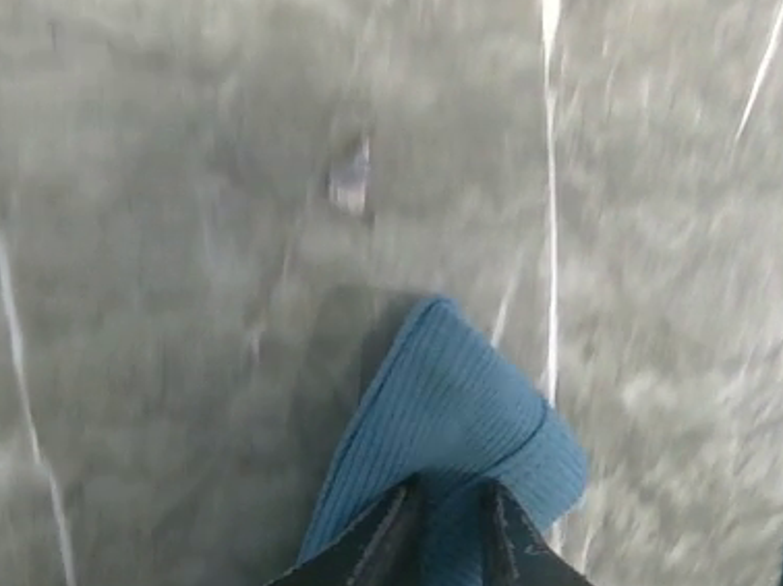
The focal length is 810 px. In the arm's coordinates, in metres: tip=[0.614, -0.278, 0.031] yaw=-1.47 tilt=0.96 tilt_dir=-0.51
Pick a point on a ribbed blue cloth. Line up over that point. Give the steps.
Ribbed blue cloth: pixel (448, 413)
Going straight down, the gripper lands at: (440, 496)
Offset right in the picture ~ 0.001 m
Offset up in the picture ~ 0.016 m
Picture right, in the arm's axes = (cos(yaw), sin(yaw)) = (cos(-1.47), sin(-1.47)) = (0.101, -0.995)
Picture up, in the arm's axes = (-sin(yaw), cos(yaw)) = (0.995, 0.101)
Move = offset right * picture right + offset up * picture up = 0.001 * (0.101, -0.995) + 0.016 * (0.995, 0.101) = (0.016, 0.001) m
Target = tip + move = (0.614, -0.278) + (0.016, 0.001) = (0.630, -0.277) m
Length of the move = sqrt(0.016**2 + 0.001**2) = 0.016 m
Already lined up (within 0.02 m)? 0.016 < 0.02, so yes
